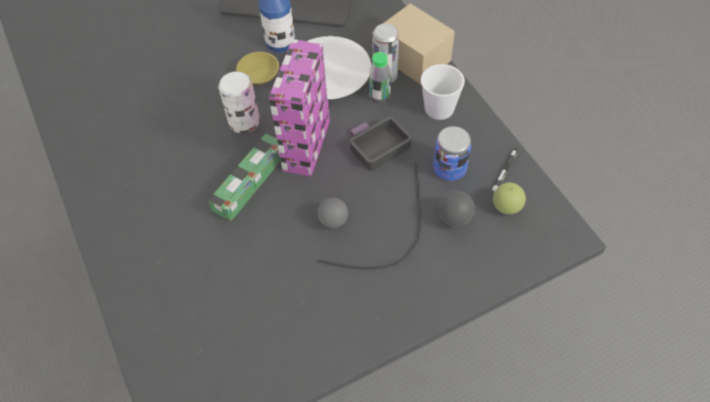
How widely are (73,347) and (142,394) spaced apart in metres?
1.00

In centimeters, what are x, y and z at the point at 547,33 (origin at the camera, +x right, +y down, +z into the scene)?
(74.5, -64.5, 269.4)

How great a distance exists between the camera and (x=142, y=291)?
1.27 meters

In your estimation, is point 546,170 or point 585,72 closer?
point 546,170

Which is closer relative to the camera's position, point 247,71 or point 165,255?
point 165,255

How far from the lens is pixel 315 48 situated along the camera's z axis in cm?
128.2

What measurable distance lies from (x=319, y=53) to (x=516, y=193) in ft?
1.47

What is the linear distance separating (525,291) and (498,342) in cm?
79.3

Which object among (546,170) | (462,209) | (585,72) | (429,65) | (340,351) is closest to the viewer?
(340,351)

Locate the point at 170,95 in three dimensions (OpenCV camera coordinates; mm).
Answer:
(-405, -232, 1529)

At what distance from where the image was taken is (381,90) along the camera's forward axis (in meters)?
1.46

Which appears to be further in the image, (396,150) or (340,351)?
(396,150)

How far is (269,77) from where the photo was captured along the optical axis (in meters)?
1.54

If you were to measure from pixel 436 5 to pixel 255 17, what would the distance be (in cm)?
132.4

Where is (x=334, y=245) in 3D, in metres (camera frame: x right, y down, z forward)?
(-0.039, 0.084, 1.312)

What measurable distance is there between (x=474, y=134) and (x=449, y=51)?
210mm

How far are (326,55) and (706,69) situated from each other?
1.69 metres

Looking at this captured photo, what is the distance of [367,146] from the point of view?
1.44 metres

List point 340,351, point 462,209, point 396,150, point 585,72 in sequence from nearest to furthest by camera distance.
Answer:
point 340,351
point 462,209
point 396,150
point 585,72

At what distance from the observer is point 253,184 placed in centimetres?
136.1

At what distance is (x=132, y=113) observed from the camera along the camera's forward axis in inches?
59.17

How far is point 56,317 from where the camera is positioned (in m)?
2.09

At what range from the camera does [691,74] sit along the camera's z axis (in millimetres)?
2560
